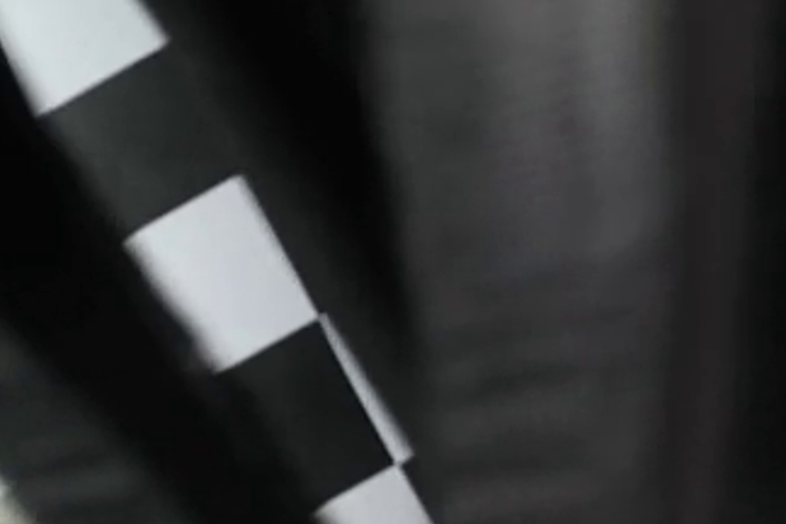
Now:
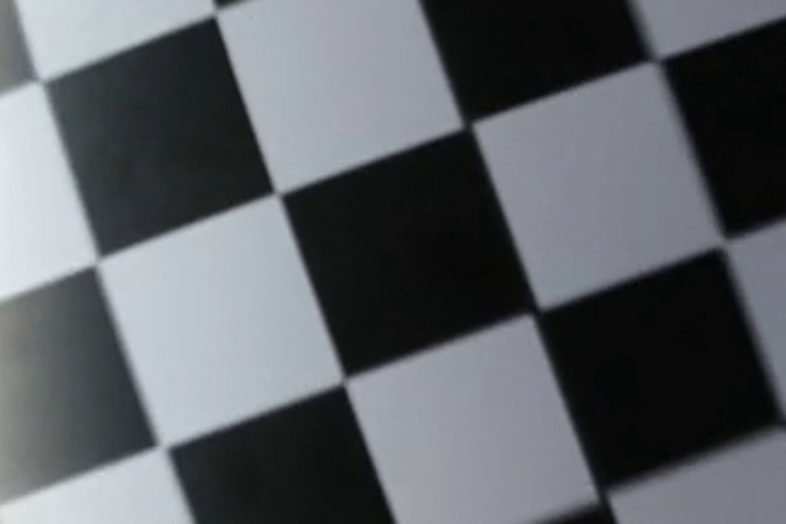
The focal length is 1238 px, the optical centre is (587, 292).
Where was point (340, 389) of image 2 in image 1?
[315, 323]
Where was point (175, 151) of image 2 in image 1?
[157, 154]
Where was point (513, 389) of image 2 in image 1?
hidden
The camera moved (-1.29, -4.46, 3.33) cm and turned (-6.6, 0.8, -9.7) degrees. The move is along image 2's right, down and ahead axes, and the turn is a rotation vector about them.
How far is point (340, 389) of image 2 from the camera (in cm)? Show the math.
In image 1: (315, 323)
Lens distortion: small
Corrected for the turn = (315, 323) rotated by (6.6, -0.8, 9.7) degrees = (306, 132)
Disparity in y = 132 − 389 = -257 px
Pixels from centre = 132 − 292 = -160 px
Depth = (focal length × move down − pixels from centre × move ahead) / disparity = (1238 × (-4.46) − (-160) × 3.33) / (-257) = (-5521.48 − (-532.8)) / (-257) = -4988.68 / (-257) = 19.4 cm
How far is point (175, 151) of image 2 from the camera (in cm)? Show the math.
In image 1: (157, 154)
Lens distortion: too large to triangulate
Depth by eye ≈ 19.4 cm
